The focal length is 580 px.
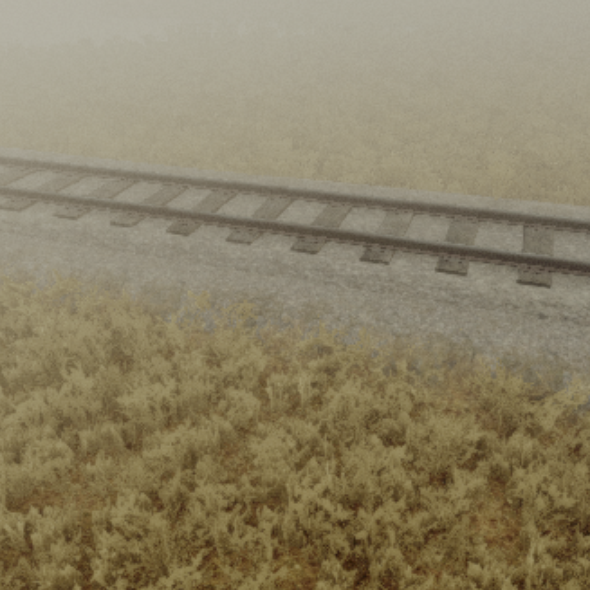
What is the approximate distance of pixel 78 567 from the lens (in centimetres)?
479

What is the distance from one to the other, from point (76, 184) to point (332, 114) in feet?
31.1

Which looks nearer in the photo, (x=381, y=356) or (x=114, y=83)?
(x=381, y=356)

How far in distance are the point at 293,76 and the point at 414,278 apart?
1607cm

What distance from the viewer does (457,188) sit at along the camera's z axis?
496 inches

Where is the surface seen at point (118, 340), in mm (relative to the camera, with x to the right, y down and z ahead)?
(-2403, 637, 7699)

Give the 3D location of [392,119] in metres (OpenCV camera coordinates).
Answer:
(2.51, -4.43, 16.47)

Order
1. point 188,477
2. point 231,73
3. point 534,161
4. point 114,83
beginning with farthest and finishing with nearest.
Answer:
point 231,73 > point 114,83 > point 534,161 > point 188,477

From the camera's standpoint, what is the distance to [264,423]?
6.58 meters

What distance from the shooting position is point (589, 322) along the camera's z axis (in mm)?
7506

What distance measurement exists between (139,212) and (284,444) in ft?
19.7

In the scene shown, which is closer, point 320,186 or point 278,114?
point 320,186

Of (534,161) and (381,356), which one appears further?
(534,161)

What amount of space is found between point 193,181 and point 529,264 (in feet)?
20.4

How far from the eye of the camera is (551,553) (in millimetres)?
4946

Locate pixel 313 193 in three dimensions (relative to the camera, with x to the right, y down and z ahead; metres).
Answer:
(0.29, -1.69, 10.69)

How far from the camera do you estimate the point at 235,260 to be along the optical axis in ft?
29.4

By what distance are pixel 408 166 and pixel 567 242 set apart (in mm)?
4815

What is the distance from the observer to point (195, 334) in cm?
786

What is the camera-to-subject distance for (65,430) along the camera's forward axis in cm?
591

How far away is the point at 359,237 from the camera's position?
358 inches

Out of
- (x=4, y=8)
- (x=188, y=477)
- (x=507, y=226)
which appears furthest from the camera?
(x=4, y=8)

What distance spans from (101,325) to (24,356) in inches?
42.6
